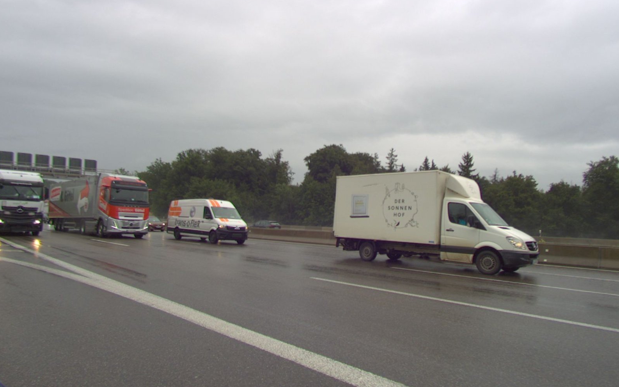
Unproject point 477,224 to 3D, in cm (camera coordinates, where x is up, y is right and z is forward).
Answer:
(-89, 497, 1141)

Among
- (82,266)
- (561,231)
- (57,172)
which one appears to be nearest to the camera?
(82,266)

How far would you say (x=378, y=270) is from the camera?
1410 cm

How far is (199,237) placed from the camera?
22.6 metres

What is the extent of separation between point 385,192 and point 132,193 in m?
18.8

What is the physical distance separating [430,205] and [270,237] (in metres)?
18.1

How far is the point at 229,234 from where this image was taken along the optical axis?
21.8 meters

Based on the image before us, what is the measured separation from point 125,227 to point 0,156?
38442 millimetres

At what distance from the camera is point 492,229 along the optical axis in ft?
36.6

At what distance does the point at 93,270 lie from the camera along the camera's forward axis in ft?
32.3

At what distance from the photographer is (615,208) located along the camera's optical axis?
76445 mm

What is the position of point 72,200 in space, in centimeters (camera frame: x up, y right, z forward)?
(-52, -1730, 2852)

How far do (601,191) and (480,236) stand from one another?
86.0 m

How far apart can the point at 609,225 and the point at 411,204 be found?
84447 millimetres

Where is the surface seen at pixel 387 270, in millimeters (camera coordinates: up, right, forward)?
(-2697, 2830, 13929)

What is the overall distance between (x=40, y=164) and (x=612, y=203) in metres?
99.5

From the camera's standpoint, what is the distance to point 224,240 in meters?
21.5

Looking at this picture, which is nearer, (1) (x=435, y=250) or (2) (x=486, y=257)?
(2) (x=486, y=257)

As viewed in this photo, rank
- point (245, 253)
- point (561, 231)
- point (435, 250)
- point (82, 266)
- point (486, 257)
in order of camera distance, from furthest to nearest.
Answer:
point (561, 231)
point (245, 253)
point (435, 250)
point (486, 257)
point (82, 266)

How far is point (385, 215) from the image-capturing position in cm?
1353

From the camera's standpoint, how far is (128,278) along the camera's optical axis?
919 inches

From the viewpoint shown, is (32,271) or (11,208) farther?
(11,208)

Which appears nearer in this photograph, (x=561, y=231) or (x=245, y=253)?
(x=245, y=253)
